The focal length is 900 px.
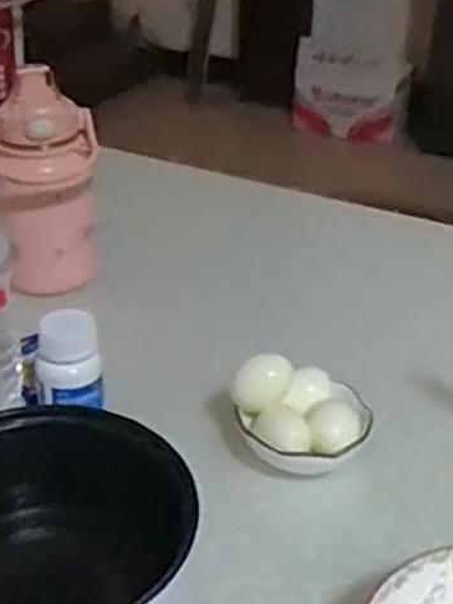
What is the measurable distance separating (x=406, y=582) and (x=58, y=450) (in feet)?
0.73

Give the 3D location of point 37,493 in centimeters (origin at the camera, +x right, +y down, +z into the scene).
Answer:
(-11.9, 12.0, 56.4)

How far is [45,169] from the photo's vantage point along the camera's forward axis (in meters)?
0.86

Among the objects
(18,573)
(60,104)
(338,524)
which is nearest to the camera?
(18,573)

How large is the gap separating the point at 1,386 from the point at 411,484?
338mm

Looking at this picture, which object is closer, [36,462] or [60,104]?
[36,462]

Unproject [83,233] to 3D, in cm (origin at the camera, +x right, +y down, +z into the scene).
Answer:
(-14.9, -7.2, 92.9)

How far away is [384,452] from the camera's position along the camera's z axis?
29.63 inches

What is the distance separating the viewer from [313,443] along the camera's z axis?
70.5 cm

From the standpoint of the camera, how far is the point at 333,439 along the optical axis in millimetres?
702

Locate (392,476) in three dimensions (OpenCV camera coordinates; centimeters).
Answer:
(12.8, 13.6, 73.3)

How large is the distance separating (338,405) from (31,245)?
0.34 meters

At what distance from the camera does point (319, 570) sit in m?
0.65

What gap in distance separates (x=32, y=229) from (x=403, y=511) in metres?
0.42

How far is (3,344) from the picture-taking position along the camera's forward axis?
0.73m

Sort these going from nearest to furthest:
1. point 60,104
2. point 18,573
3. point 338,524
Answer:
point 18,573 → point 338,524 → point 60,104

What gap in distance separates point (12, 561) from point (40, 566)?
1.9cm

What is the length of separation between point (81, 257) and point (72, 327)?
25.2cm

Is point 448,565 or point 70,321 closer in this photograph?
point 448,565

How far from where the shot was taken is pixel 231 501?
686 mm

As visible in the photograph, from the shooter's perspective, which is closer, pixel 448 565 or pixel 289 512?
pixel 448 565

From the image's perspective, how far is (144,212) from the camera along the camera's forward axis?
101.7 centimetres

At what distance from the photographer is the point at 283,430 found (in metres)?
0.71
